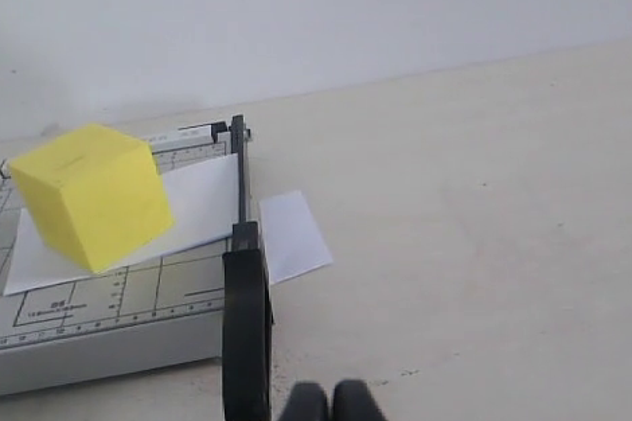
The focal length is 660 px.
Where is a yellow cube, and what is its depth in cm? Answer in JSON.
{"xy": [90, 188], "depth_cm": 36.9}
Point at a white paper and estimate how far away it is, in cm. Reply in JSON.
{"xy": [202, 188], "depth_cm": 45.7}
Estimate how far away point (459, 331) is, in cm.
36.7
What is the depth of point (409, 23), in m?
0.629
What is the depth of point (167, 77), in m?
0.640
